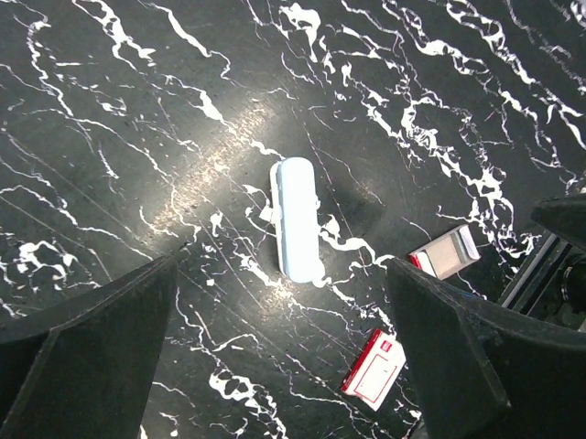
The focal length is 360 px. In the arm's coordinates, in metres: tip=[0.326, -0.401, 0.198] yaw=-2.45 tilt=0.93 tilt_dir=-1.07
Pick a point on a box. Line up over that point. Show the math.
Box: at (375, 369)
Where the gripper would land: (235, 248)
Offset right in the picture ≈ 0.135 m
Offset up in the picture ≈ -0.116 m
Picture right, in the arm's axes = (cos(yaw), sin(yaw)) = (cos(-2.45), sin(-2.45)) = (-0.770, -0.638)
Picture up, in the arm's axes = (-sin(yaw), cos(yaw)) = (0.638, -0.770)
Move = offset right × picture right + offset up × picture up = 0.135 × (-0.770, -0.638) + (-0.116) × (0.638, -0.770) = (-0.178, 0.003) m
New position = tip + move = (0.326, -0.401) + (-0.178, 0.003) = (0.148, -0.398) m
Length of the move = √((-0.178)² + 0.003²) = 0.178 m
Lined up to begin with (within 0.02 m)? 0.178 ≥ 0.02, so no
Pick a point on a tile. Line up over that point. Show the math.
Tile: at (444, 251)
Where the gripper would land: (235, 248)
Offset right in the picture ≈ 0.216 m
Offset up in the picture ≈ -0.005 m
Picture right, in the arm's axes = (cos(yaw), sin(yaw)) = (cos(-2.45), sin(-2.45)) = (-0.770, -0.638)
Picture up, in the arm's axes = (-sin(yaw), cos(yaw)) = (0.638, -0.770)
Move = offset right × picture right + offset up × picture up = 0.216 × (-0.770, -0.638) + (-0.005) × (0.638, -0.770) = (-0.170, -0.134) m
New position = tip + move = (0.326, -0.401) + (-0.170, -0.134) = (0.156, -0.535) m
Length of the move = √((-0.170)² + (-0.134)²) = 0.216 m
Lined up to begin with (within 0.02 m)? 0.216 ≥ 0.02, so no
